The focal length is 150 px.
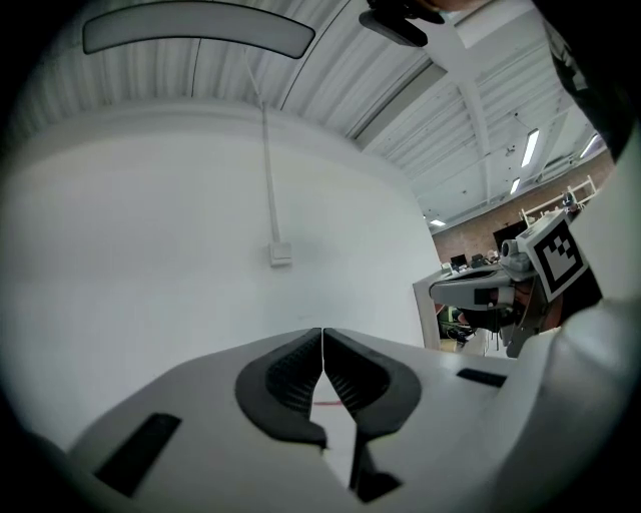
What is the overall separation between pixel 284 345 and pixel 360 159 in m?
1.594

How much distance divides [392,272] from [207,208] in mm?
1101

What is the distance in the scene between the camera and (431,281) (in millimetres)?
1068

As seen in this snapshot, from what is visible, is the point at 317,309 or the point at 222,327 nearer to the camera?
the point at 222,327

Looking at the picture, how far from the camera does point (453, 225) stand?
4784 millimetres

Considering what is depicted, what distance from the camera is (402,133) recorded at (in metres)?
1.368

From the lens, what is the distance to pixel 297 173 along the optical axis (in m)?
0.796

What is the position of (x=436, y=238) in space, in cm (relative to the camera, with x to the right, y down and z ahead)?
(489.9, -71.6, 554.5)

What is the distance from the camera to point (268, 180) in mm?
679

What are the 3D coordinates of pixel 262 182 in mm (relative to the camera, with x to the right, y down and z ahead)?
(-279, -349, 659)

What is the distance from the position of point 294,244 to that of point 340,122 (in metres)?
1.386

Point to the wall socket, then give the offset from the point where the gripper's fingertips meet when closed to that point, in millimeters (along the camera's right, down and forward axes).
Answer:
(280,255), offset (-160, -52, 452)

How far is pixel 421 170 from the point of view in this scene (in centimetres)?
205.8

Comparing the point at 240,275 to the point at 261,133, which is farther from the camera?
the point at 261,133

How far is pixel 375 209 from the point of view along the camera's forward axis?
111.8 cm

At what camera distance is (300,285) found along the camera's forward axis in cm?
61.7

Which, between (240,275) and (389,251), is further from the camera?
(389,251)

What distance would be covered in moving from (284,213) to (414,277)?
1143 mm
